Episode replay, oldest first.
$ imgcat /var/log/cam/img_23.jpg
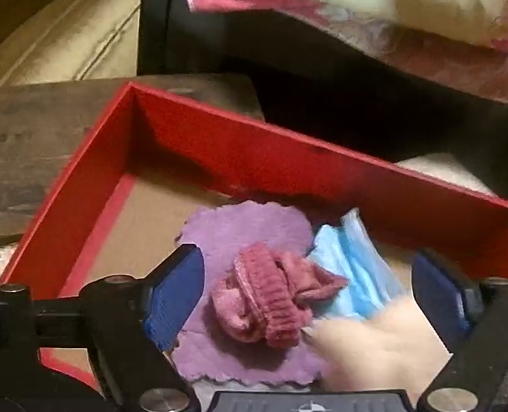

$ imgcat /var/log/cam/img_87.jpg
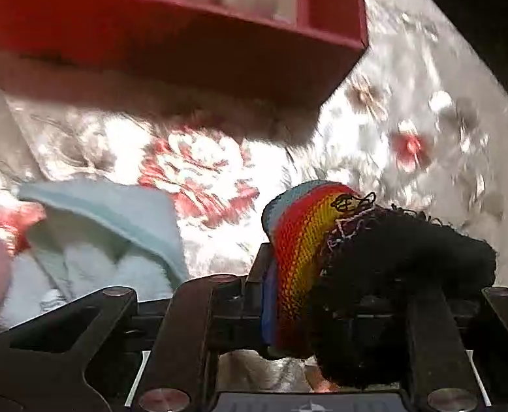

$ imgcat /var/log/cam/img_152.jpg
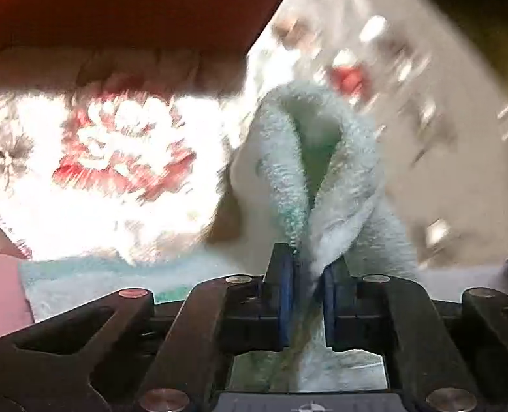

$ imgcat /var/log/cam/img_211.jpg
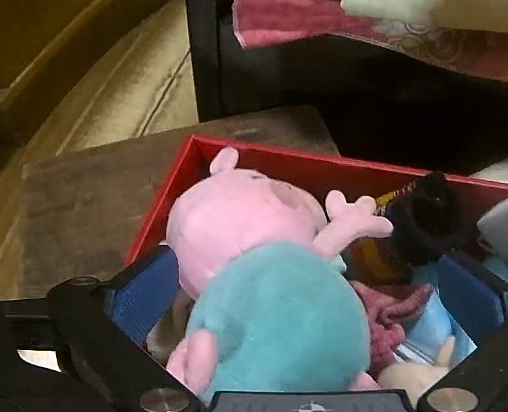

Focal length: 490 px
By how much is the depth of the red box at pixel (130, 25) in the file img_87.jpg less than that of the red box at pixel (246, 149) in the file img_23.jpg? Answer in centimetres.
7.8 cm

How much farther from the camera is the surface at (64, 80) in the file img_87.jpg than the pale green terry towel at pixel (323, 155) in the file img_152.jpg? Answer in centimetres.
10.8 cm

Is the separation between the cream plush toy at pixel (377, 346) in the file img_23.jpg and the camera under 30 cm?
yes

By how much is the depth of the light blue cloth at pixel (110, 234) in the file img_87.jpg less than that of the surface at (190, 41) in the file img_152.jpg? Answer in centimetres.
4.7 cm

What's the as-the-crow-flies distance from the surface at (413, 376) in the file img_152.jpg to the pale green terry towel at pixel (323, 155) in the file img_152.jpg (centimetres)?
10.2 cm

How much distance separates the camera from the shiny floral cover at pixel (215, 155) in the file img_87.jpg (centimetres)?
27.7 cm

